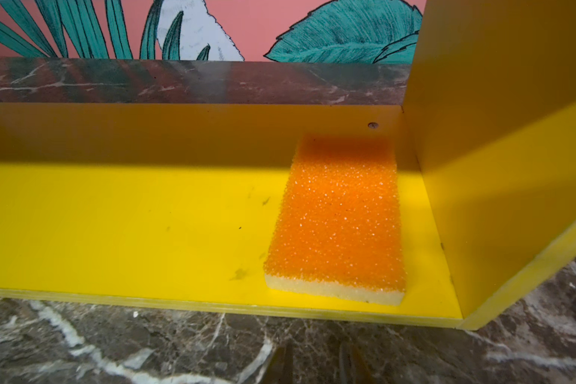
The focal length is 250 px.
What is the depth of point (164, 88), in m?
0.326
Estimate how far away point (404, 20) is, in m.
0.350
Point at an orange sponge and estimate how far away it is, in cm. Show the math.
Pixel: (335, 248)
Opposite edges: (281, 207), (399, 223)
Apparent span = √((399 − 281)² + (223 − 207)²) = 119 px
True span ≈ 6.7 cm
Depth = focal length × true span ÷ apparent span = 250 × 6.7 ÷ 119 = 14.1 cm
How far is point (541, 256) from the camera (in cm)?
8.2
